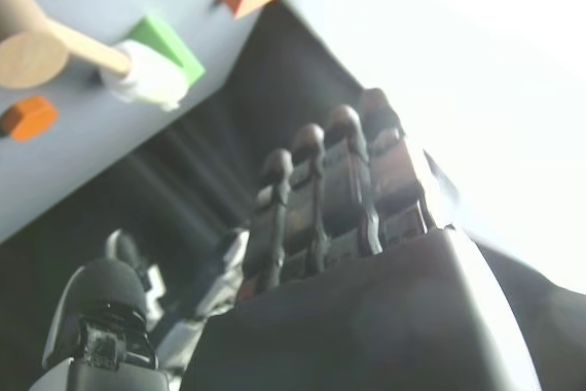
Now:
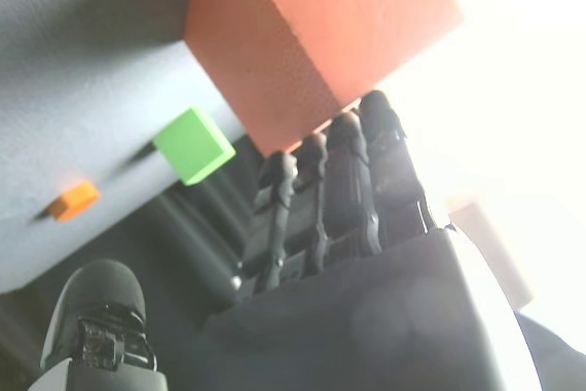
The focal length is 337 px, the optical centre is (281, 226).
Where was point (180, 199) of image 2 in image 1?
[154, 160]
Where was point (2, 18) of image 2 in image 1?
out of view
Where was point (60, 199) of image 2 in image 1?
[13, 108]
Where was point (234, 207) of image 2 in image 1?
[212, 168]
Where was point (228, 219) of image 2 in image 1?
[206, 181]
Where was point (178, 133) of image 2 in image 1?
[139, 42]
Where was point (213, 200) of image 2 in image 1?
[189, 161]
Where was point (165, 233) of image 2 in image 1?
[140, 196]
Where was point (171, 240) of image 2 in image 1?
[147, 204]
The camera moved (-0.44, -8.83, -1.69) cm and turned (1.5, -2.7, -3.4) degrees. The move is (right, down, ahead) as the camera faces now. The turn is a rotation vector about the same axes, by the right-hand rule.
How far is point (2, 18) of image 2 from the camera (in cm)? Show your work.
Same point in image 1: out of view, so can't triangulate
Depth ~ 12.2 cm
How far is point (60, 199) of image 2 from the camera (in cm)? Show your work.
Same point in image 1: (13, 108)
Lens distortion: small
With the camera's turn undone = (13, 108) rotated by (-1.5, 2.7, 3.4) degrees = (47, 107)
Shift in y = 107 - 199 = -92 px
Pixels from centre = 107 - 226 = -119 px
Depth = (focal length * move down - pixels from centre * move ahead) / shift = (337 * (-8.83) - (-119) * (-1.69)) / (-92) = (-2975.71 - 201.11) / (-92) = -3176.82 / (-92) = 34.5 cm
